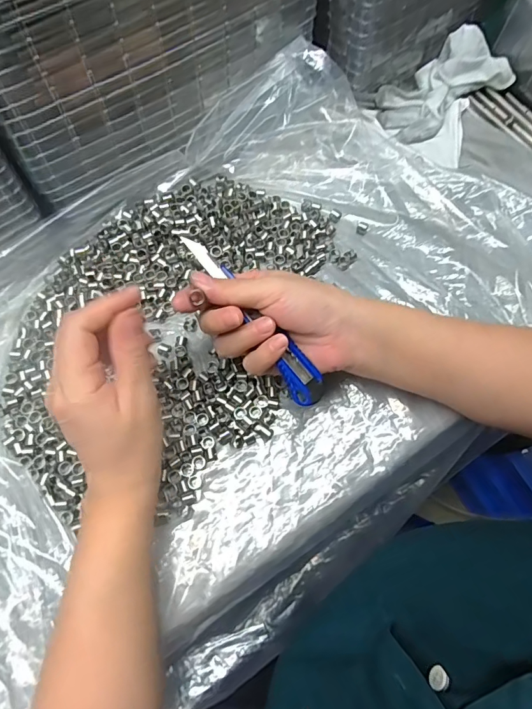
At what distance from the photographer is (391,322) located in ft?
0.972

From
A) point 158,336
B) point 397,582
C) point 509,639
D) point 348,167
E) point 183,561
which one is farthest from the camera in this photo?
point 348,167

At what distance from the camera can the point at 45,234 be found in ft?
1.219

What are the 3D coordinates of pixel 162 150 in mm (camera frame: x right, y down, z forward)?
(-93, -183, 386)

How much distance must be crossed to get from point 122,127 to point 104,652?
0.364 metres

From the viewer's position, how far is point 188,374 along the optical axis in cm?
35.2

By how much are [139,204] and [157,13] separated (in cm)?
14.9

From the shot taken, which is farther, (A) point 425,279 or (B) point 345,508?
(A) point 425,279

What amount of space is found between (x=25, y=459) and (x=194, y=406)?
13.2cm

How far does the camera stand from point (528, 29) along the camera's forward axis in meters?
0.419

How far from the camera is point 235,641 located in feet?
1.034

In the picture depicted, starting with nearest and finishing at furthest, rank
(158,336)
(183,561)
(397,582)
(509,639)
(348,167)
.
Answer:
(509,639) < (397,582) < (183,561) < (158,336) < (348,167)

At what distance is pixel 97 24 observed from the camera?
275 mm

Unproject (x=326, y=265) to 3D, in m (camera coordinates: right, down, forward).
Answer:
(0.055, -0.081, 0.393)

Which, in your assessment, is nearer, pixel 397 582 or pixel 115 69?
pixel 397 582

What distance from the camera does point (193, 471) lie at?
326mm

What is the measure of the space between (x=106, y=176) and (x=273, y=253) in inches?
6.29

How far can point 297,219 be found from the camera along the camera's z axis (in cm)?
40.4

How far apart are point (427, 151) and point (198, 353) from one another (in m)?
0.307

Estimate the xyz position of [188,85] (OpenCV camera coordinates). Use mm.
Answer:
(-63, -220, 351)

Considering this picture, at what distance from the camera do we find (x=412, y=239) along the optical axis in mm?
401

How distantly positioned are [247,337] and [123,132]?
20.7 cm

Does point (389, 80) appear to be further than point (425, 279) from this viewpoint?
Yes
